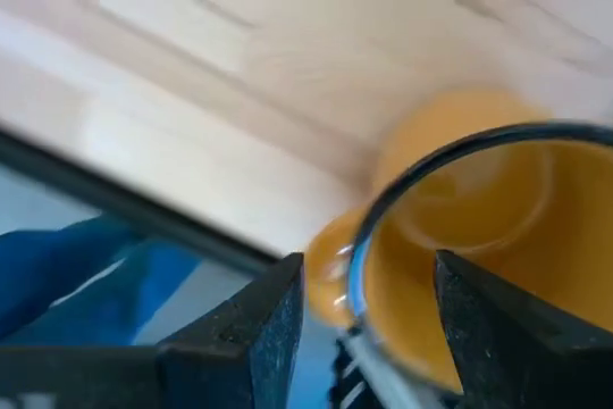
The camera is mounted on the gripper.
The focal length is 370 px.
Is the arm lined up on the amber-yellow mug at column 506, row 227, give or take 50 mm?
[1] Yes
[2] No

2

With 200 mm more along my pointing direction, would I still be short of the amber-yellow mug at column 506, row 227?
[1] No
[2] Yes

1

